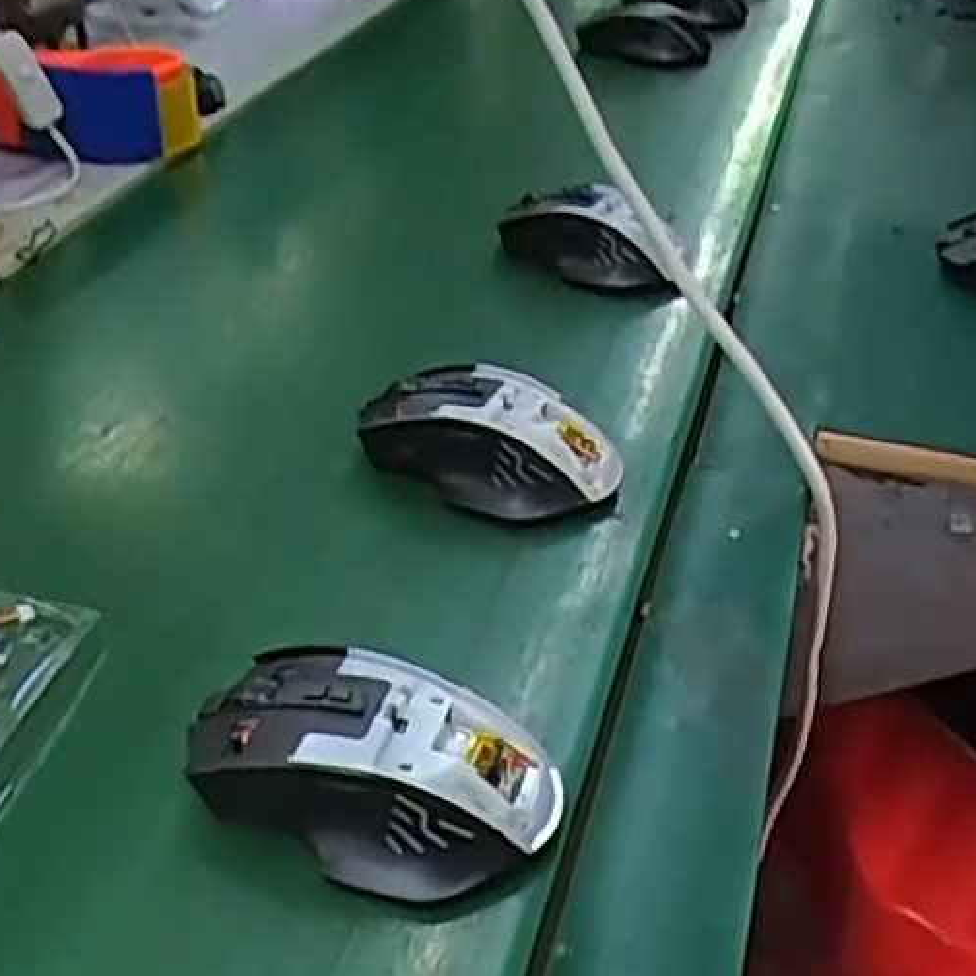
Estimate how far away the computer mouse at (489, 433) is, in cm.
51.4
